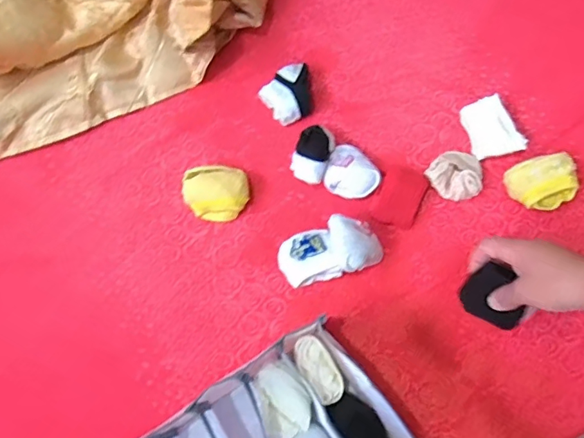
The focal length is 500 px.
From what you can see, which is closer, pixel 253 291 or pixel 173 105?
pixel 253 291

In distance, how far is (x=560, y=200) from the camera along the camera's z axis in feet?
1.97

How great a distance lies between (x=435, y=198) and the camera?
0.63 metres

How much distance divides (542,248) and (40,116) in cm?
62.4

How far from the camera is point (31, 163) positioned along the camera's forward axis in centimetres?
65.6

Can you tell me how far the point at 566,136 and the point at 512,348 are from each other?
0.29 meters

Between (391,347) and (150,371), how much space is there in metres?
0.28

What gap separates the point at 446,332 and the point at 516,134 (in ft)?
0.85

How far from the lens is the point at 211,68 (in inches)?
27.89

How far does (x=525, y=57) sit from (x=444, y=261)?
31.9 centimetres

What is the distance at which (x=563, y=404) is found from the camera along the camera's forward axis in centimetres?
54.3

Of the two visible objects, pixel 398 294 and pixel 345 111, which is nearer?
pixel 398 294

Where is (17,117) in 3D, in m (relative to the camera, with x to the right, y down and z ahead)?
(-0.361, -0.133, 0.650)

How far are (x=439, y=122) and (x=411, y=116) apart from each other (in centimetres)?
3.8

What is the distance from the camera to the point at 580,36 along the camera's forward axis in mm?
698

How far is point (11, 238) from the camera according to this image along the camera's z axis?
63.4 centimetres

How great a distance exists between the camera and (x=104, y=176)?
25.83 inches

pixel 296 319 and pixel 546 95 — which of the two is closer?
pixel 296 319

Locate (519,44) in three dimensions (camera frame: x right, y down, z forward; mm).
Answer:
(317, -244, 692)

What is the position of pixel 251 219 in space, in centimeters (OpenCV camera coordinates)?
(-5.2, 0.1, 63.5)

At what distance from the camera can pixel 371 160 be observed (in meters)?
0.64
